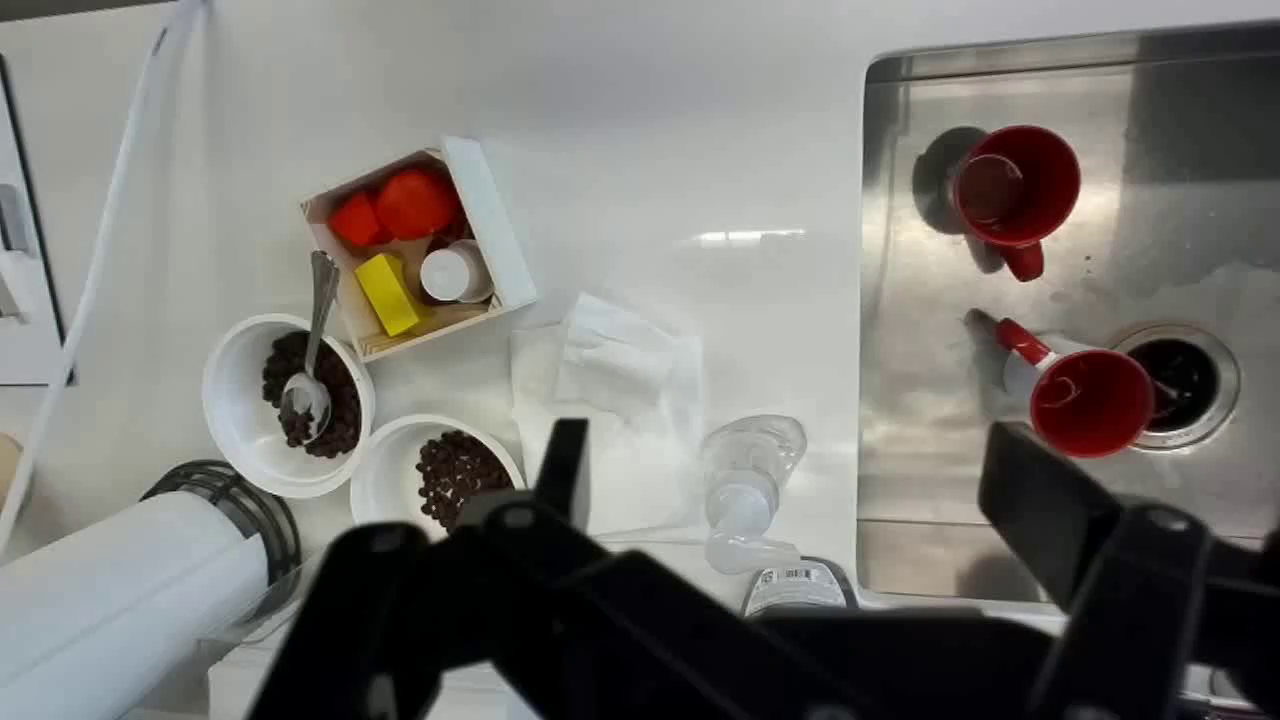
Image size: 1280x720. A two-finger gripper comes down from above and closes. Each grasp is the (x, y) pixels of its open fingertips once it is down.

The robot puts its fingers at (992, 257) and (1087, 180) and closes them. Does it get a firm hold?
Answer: Yes

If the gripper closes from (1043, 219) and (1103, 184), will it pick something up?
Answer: No

